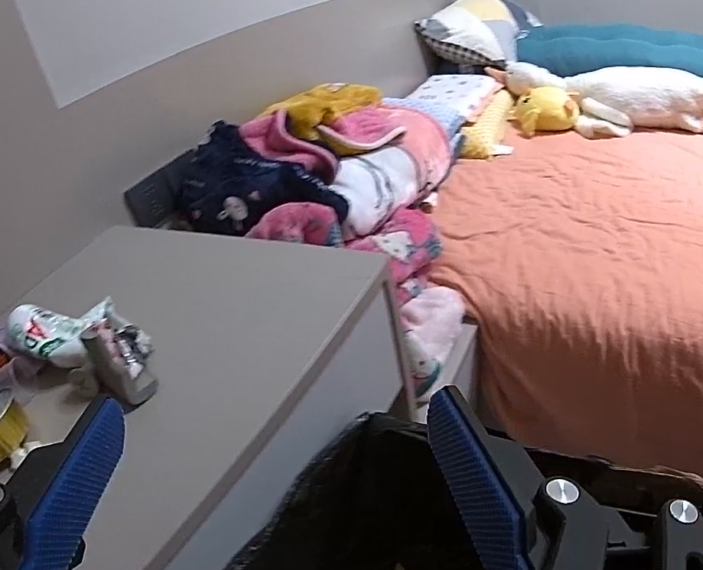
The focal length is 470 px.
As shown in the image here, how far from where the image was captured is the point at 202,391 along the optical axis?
36.2 cm

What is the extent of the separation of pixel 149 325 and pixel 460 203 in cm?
81.7

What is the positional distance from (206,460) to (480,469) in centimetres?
26.4

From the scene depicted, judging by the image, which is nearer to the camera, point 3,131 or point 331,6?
point 3,131

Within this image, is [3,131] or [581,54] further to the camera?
[581,54]

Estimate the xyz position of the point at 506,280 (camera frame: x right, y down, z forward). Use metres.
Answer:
(0.289, -0.007, 0.837)

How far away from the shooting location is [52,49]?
0.542 metres

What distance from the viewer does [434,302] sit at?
2.647ft

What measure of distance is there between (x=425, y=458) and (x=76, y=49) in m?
0.744

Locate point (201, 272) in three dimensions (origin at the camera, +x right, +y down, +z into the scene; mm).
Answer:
(-170, -14, 515)

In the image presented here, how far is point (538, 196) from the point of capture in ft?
3.387

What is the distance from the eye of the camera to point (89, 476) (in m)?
0.089

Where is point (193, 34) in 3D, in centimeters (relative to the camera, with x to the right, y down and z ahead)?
(-29.0, -48.8, 77.6)

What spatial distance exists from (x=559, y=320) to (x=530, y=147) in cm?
67.5

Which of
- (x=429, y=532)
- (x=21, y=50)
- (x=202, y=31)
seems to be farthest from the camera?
(x=202, y=31)

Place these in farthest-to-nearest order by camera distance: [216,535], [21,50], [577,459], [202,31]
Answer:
[202,31] → [21,50] → [577,459] → [216,535]

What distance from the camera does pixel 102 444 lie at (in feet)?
0.320

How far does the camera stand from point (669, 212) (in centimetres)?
87.1

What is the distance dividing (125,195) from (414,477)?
633mm

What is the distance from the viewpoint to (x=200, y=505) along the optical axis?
0.276 meters

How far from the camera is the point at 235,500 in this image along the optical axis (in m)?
0.308

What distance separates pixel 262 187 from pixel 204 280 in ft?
0.834
